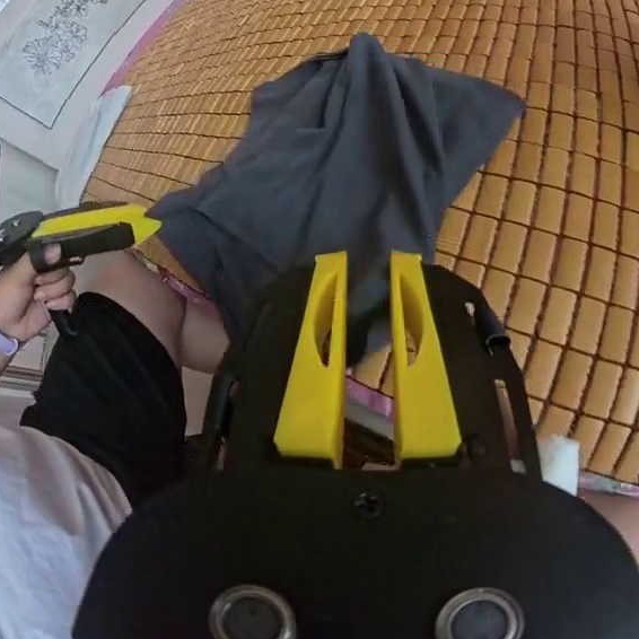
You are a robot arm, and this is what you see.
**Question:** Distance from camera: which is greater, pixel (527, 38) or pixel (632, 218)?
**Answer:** pixel (527, 38)

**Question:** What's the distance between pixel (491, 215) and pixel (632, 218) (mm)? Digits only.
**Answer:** 113

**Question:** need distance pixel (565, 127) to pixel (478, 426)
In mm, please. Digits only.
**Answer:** 263

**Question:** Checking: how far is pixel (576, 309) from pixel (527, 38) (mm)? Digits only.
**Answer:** 285

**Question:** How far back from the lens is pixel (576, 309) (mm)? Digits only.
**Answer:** 168

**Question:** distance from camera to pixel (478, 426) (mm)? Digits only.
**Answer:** 63

